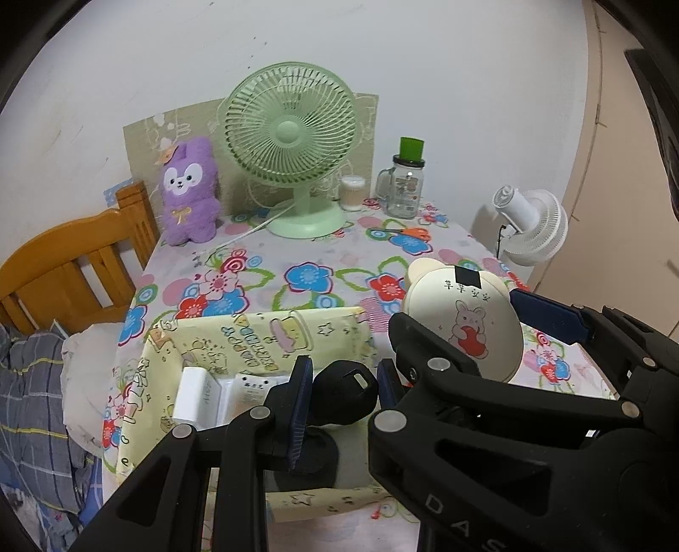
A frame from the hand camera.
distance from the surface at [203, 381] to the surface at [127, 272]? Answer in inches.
22.9 inches
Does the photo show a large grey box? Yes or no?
no
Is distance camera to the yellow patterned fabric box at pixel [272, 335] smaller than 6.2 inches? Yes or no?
no
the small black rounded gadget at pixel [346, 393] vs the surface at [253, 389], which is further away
the surface at [253, 389]
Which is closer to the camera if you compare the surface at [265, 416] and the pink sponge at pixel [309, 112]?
I can't find the pink sponge in this picture.
